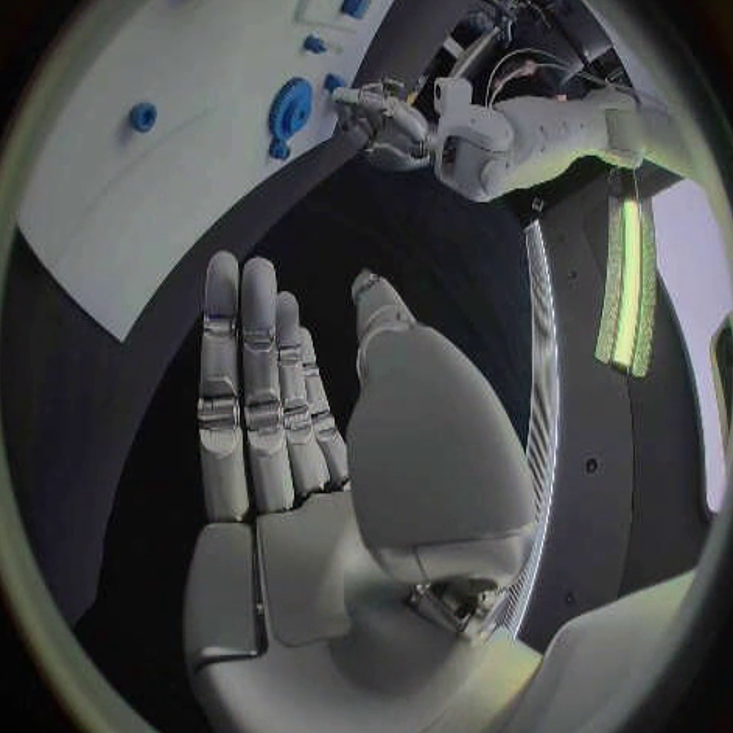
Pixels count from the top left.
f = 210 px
the spot at pixel (293, 142) z-depth: 8.2 inches
the spot at pixel (204, 192) depth (from camera): 5.3 inches
camera proximity the spot at pixel (284, 140) vs the spot at pixel (189, 232): the spot at pixel (189, 232)
the spot at pixel (199, 227) z distance from camera: 6.2 inches
the spot at pixel (284, 140) → the spot at pixel (221, 185) length: 3.4 inches
